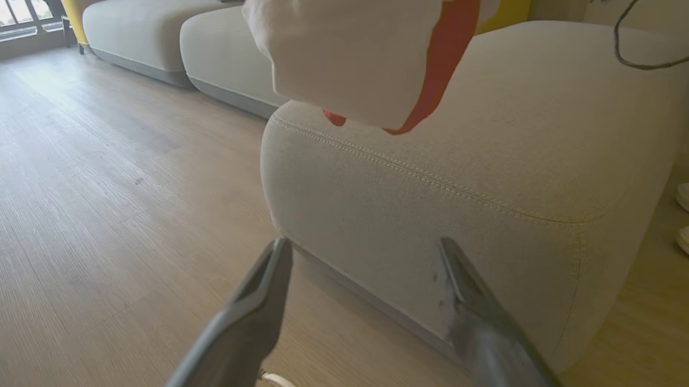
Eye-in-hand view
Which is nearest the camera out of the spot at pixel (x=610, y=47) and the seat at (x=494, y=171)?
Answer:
the seat at (x=494, y=171)
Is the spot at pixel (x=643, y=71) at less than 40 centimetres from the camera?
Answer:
no
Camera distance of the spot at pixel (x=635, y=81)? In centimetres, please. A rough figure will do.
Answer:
approx. 57 centimetres
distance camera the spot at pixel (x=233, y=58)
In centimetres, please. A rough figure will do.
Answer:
approx. 130 centimetres
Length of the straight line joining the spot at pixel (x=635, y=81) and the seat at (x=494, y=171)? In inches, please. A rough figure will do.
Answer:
approx. 16 inches
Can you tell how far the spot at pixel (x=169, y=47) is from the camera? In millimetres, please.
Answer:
approx. 1594 millimetres
